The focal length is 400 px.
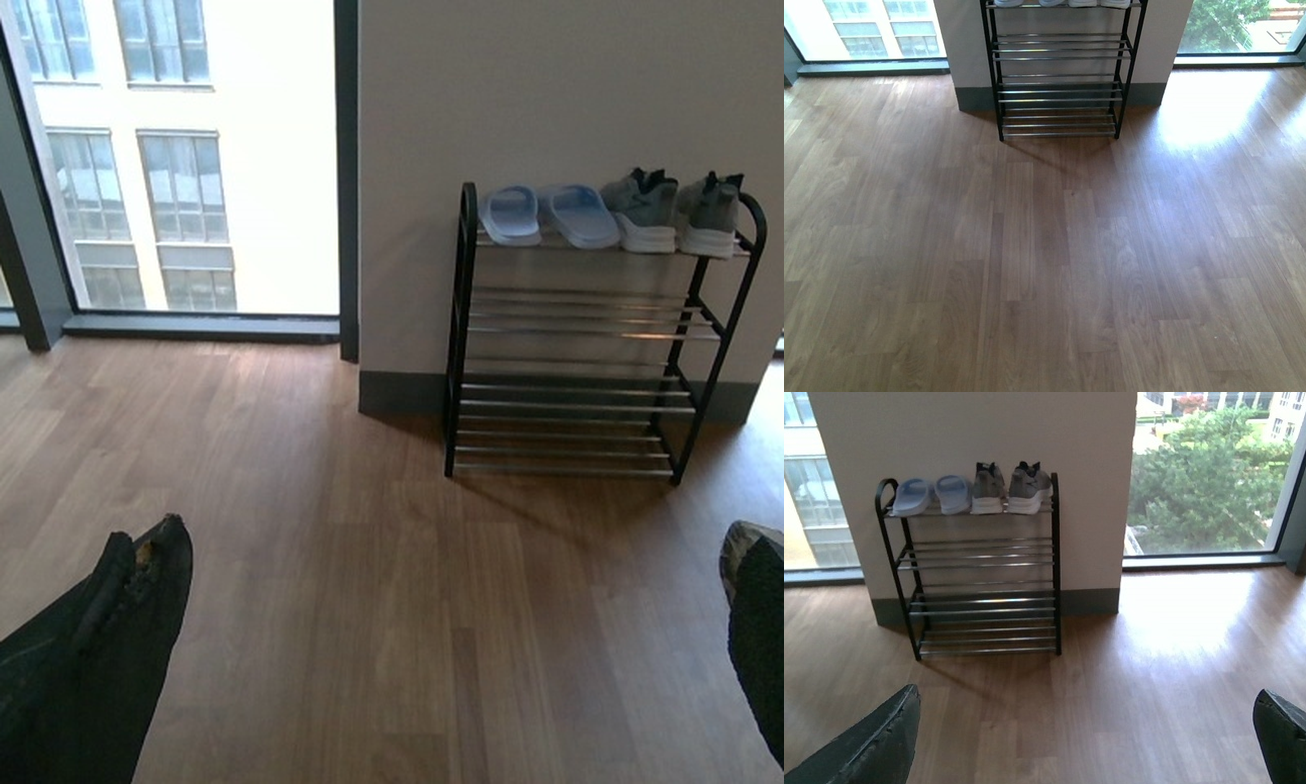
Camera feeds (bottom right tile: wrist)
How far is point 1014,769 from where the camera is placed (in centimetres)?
92.2

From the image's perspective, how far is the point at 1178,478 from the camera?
1.658 metres

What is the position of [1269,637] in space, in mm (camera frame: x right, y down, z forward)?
(771, 172, 1349)

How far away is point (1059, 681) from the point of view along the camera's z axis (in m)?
1.171

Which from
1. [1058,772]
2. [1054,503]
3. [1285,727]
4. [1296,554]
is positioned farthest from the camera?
[1296,554]

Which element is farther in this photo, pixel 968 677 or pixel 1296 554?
pixel 1296 554

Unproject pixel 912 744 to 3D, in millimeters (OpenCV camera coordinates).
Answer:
(-31, 37, 93)

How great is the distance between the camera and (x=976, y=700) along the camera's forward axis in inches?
43.65

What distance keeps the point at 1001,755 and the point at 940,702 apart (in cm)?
25.2

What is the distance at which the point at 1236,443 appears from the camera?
5.263 feet

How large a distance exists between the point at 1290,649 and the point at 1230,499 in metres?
0.711

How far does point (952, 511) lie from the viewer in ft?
3.796

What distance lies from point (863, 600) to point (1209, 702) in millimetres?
1300

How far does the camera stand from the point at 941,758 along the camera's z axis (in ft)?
3.108

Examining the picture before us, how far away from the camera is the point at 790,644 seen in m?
1.349

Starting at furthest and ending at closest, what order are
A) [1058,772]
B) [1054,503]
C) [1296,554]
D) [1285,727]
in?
[1296,554] > [1054,503] > [1058,772] > [1285,727]

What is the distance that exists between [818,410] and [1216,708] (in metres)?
1.369

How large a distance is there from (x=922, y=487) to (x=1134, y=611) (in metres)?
0.844

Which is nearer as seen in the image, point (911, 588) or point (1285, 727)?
point (1285, 727)

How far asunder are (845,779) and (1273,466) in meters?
1.934

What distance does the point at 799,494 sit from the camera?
1.583 m

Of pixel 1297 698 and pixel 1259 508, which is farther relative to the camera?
pixel 1259 508

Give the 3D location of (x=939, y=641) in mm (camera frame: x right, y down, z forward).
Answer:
(-353, 179, 1354)
